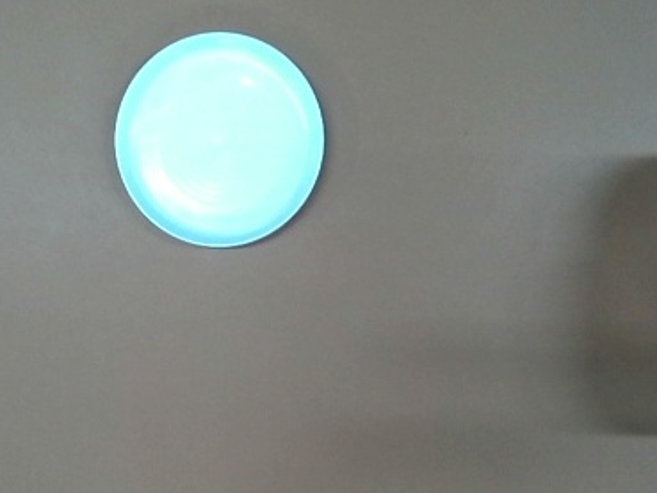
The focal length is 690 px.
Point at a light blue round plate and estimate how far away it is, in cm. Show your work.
Pixel: (218, 132)
Edge pixels: (219, 32), (219, 246)
Span in pixels = 246 - 32 = 214 px
True span ≈ 18.6 cm
Distance = focal length · true span / span in pixels = 690 · 18.6 / 214 = 60.0 cm
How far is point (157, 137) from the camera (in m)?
0.621
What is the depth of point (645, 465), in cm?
65.5
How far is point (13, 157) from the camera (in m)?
0.636
